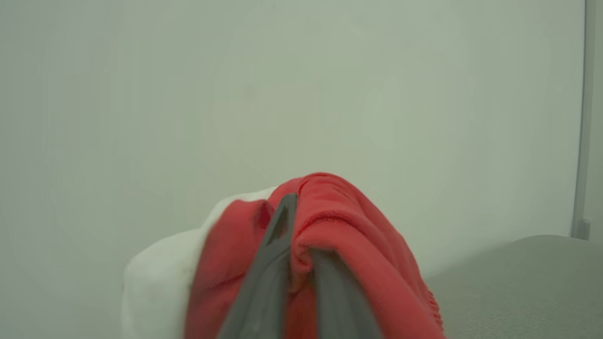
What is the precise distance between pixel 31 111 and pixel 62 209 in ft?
0.384

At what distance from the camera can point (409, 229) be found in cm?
54.9

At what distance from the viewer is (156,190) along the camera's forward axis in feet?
1.281

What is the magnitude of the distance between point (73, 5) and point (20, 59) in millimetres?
83

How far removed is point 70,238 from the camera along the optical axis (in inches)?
14.03

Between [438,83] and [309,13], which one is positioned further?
[438,83]

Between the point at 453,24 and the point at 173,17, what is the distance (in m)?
0.464

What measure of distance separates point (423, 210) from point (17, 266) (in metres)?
0.635

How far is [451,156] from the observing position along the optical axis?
56.7 centimetres

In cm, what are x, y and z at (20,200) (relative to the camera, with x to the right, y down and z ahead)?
(-33.0, 3.6, 33.4)

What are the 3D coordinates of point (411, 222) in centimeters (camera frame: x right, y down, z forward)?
(21.7, 10.3, 54.8)

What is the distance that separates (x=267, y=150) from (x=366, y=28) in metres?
0.248

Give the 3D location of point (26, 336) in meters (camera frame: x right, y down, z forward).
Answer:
(-0.354, 0.213, 0.343)

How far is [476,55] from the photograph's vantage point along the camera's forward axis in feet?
1.843

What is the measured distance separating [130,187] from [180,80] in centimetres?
15.4

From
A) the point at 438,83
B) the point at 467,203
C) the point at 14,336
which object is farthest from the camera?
the point at 467,203

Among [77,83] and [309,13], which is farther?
[309,13]

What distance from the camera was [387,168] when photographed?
522mm

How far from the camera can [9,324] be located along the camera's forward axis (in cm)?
33.5

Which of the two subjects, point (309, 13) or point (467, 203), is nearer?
point (309, 13)

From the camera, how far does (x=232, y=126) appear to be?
0.420 m

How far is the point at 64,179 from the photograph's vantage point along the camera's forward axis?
34.9 centimetres

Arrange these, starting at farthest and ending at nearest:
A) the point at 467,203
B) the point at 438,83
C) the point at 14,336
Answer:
the point at 467,203 > the point at 438,83 > the point at 14,336
